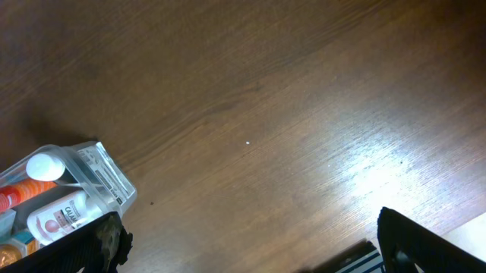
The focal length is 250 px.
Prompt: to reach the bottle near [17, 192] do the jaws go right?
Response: No.

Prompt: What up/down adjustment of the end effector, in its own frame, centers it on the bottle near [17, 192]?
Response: Move 119 mm down.

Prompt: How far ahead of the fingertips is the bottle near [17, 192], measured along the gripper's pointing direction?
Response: The bottle near [17, 192]: 172 mm.

